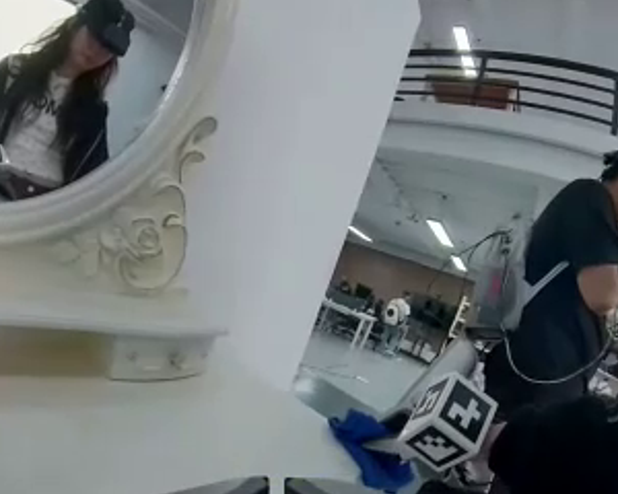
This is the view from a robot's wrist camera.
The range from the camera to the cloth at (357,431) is 16 in.
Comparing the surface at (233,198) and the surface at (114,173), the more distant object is the surface at (233,198).
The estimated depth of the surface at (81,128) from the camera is 15 in.
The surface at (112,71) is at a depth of 16 in.
